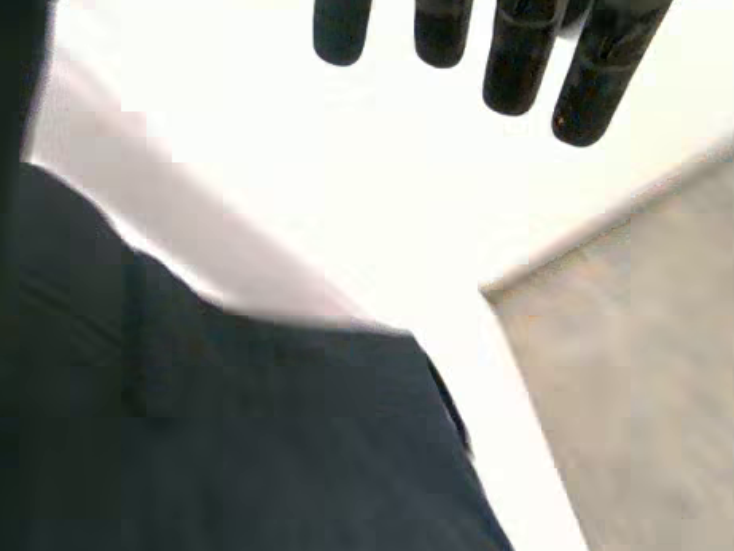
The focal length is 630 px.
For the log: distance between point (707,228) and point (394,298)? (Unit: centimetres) Just about 41.5 centimetres.
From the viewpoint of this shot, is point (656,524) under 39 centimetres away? no
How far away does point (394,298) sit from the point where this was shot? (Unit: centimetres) It's about 60.7 centimetres away.
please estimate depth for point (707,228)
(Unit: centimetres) Somewhere near 76.7 centimetres.
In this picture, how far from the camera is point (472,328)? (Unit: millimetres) It's 758 millimetres away.
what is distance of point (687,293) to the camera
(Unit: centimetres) 73.8 centimetres from the camera.
